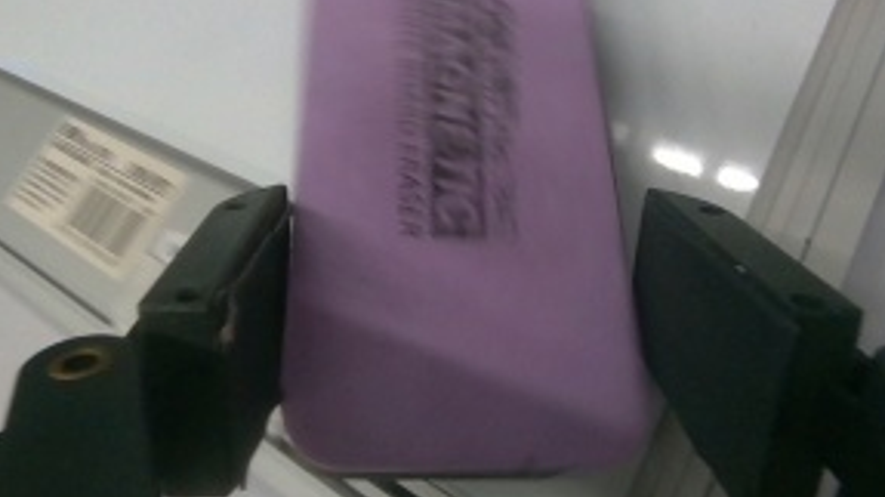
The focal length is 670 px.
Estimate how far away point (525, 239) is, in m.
0.094
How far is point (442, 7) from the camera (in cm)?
11.5
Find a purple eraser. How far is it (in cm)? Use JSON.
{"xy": [464, 365], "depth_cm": 8.8}
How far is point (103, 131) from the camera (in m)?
0.187
